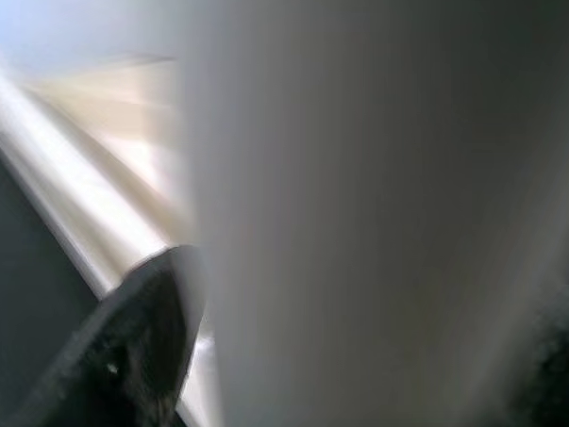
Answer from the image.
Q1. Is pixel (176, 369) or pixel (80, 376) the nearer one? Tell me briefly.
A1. Looks like pixel (80, 376).

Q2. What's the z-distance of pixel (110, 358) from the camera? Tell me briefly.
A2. The depth is 6.5cm.

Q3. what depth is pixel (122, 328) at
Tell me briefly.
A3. Close to 6.8cm.

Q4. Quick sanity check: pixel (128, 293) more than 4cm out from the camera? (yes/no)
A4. yes

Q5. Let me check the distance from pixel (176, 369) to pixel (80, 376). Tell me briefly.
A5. Close to 2.7cm.

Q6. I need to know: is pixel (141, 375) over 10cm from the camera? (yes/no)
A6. no

